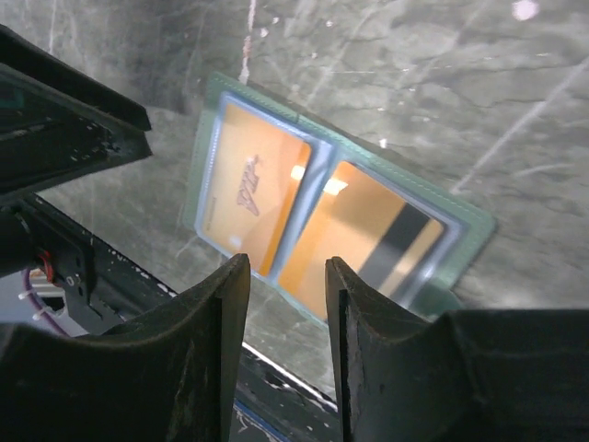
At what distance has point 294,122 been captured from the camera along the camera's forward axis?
0.597ft

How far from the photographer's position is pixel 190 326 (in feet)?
0.254

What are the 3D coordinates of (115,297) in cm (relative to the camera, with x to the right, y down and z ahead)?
(-17.2, 7.3, 33.2)

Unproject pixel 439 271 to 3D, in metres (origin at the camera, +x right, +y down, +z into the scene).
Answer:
(0.064, 0.024, 0.166)

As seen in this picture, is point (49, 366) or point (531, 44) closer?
point (49, 366)

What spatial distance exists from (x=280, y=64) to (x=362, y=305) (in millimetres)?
134

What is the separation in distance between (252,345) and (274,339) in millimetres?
24

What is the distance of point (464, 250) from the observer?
15.9 cm

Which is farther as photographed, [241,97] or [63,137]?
[241,97]

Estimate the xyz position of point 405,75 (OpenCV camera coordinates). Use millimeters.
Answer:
(43, -60, 150)

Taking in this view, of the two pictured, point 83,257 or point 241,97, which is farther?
point 83,257

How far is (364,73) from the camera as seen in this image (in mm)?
159

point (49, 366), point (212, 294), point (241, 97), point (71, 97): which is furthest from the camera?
point (241, 97)

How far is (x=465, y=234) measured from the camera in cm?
15.7

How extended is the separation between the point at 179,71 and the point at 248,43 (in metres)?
0.053

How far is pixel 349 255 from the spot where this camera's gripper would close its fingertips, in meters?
0.041

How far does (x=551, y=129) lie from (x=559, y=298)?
0.068 metres

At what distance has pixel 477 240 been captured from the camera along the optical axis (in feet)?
0.509

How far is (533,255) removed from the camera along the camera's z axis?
146mm

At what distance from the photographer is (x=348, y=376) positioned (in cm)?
8.2

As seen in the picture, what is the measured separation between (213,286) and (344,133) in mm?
100

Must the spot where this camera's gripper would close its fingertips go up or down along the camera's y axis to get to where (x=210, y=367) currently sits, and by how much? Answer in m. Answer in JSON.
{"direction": "down", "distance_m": 0.019}

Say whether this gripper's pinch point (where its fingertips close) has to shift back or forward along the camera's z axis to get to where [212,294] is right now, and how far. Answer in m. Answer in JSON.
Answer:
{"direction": "back", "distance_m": 0.049}

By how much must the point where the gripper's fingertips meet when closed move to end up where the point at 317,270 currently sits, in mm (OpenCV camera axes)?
(11, 11, 42)

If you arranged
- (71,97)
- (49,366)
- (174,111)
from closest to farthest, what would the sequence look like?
(49,366) < (71,97) < (174,111)

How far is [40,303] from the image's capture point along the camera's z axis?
0.427 metres

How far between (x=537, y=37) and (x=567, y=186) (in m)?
0.055
